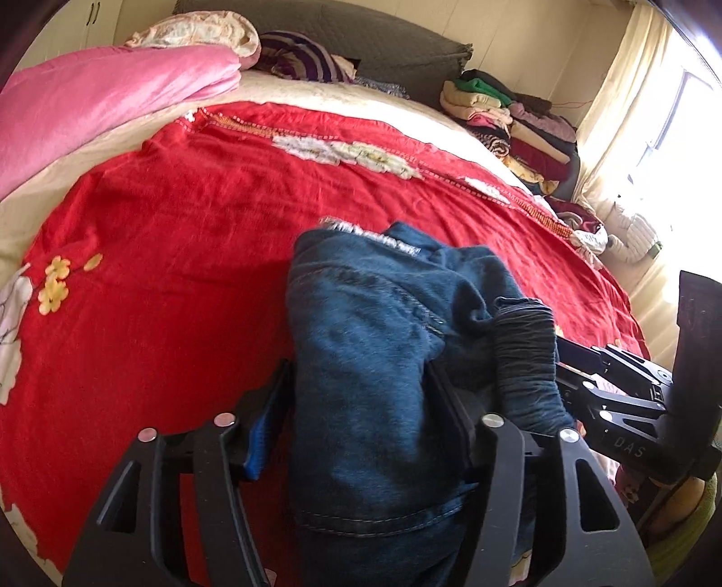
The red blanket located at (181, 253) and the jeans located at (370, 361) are 0.138 m apart.
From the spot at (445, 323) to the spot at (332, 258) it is 0.062 m.
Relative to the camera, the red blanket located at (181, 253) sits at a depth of 0.148 m.
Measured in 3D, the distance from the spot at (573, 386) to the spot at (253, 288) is 0.195 m.
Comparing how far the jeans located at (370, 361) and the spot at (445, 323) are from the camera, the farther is the spot at (445, 323).
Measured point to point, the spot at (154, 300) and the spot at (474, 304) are 0.175 m apart.
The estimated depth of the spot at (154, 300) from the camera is 0.124 m.
